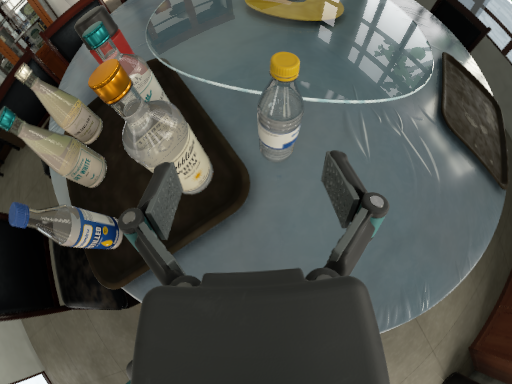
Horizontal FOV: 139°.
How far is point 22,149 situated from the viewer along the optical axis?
1411mm

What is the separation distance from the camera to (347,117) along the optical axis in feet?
1.343

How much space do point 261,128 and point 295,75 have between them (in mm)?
105

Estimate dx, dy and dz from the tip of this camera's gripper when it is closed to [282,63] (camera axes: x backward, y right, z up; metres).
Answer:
(-0.050, 0.030, 0.116)

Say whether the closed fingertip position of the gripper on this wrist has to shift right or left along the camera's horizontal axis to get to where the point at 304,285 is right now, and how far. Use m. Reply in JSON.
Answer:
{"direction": "right", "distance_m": 0.017}

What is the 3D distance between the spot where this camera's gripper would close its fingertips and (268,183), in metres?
0.246

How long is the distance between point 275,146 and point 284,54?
0.149 m

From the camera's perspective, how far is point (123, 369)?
881mm

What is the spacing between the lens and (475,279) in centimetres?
91.4

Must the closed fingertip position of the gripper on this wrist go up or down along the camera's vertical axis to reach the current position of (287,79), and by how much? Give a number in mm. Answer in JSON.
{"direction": "up", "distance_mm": 103}

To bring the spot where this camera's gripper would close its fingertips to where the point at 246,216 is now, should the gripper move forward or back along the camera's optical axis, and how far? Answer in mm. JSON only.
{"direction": "forward", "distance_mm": 231}

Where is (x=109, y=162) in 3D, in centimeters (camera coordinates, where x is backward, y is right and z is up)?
(-40.5, -33.9, 6.8)

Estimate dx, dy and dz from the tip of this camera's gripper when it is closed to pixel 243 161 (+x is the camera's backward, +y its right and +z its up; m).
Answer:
(-0.257, -0.020, 0.043)

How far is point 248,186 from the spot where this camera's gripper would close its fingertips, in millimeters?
219

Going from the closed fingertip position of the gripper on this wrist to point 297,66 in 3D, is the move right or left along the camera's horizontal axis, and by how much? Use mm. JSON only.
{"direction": "right", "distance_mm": 46}

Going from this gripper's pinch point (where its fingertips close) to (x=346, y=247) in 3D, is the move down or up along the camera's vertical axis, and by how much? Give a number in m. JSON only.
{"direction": "down", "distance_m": 0.036}

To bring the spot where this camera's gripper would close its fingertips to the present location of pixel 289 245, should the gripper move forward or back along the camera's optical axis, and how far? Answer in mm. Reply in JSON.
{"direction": "forward", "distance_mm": 215}

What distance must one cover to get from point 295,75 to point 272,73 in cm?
2.5

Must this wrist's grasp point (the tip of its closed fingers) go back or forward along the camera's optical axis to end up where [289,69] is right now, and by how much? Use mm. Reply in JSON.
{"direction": "forward", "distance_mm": 49}

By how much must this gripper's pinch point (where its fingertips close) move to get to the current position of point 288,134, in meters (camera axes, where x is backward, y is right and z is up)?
(-0.149, 0.049, 0.066)
